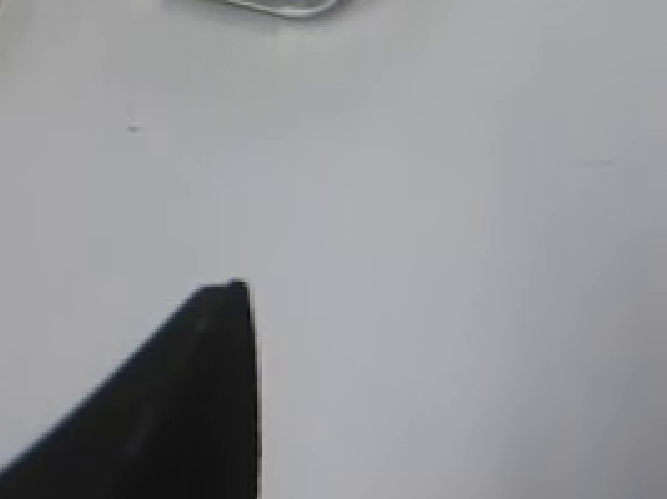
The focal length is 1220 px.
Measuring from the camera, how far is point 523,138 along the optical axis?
1.299ft

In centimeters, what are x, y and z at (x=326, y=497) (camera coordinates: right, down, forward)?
(-0.1, 6.8, 35.5)

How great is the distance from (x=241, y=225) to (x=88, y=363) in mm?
60

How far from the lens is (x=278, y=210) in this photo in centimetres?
39.9

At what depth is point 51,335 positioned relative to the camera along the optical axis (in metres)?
0.392

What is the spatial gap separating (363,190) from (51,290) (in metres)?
0.101

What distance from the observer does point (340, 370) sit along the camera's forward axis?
0.371 m

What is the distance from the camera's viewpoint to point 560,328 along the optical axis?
364 mm

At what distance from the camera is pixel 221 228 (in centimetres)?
39.9

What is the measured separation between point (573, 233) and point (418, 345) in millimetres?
60

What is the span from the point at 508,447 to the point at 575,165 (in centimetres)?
9.4

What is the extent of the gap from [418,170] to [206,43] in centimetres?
9.4

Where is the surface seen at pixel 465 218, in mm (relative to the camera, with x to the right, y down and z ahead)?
(42, -10, 386)

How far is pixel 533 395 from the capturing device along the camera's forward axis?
357 mm

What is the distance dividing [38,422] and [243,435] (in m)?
0.276

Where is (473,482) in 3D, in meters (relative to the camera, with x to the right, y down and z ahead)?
(0.039, 0.065, 0.349)

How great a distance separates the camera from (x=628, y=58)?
40.3 cm

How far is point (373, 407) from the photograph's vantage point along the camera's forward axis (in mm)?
364
